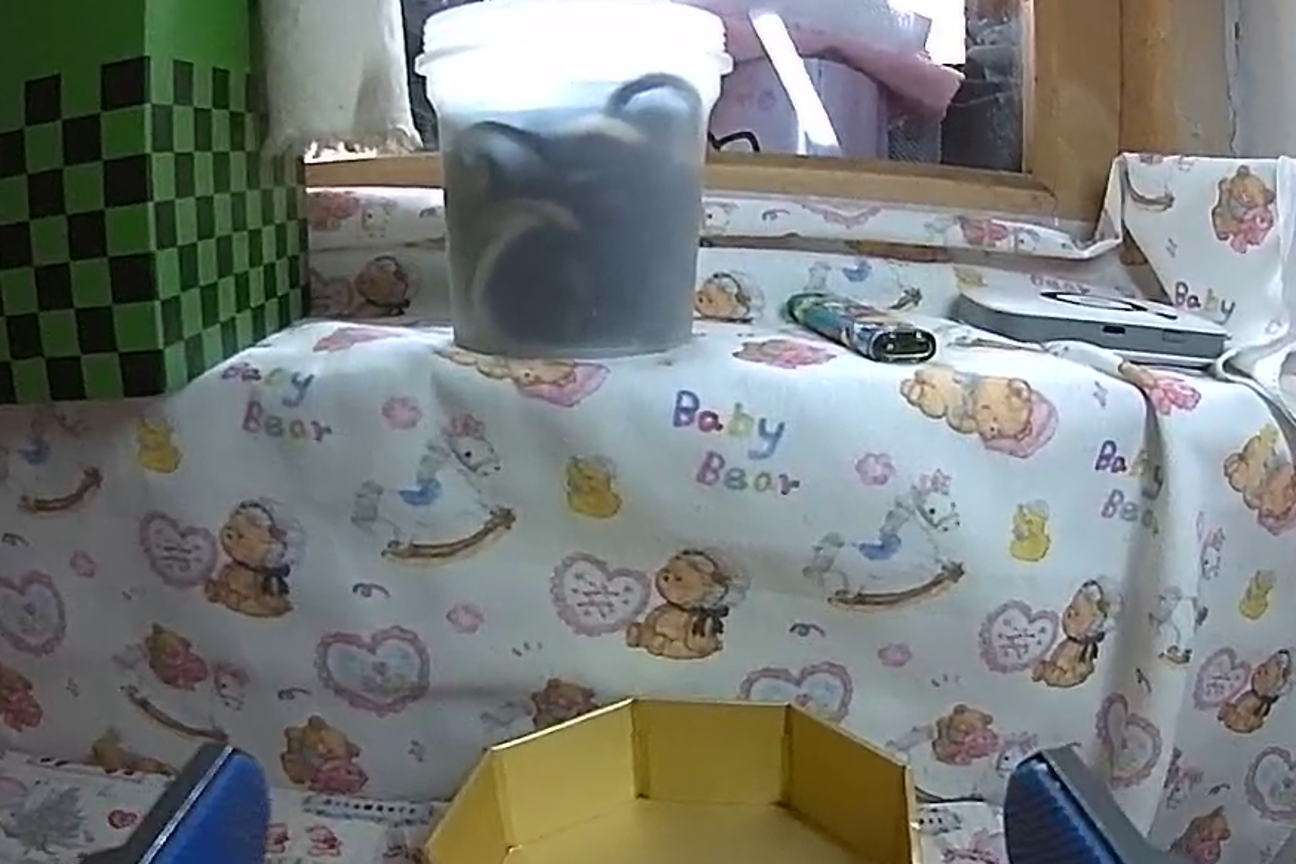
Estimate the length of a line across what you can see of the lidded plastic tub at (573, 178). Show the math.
Physical size ≈ 7.7 cm
Edges: (442, 177), (703, 177)
Apparent size = 703 − 442 = 261 px
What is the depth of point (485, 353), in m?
0.265
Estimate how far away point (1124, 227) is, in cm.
35.2
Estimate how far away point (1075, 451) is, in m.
0.250
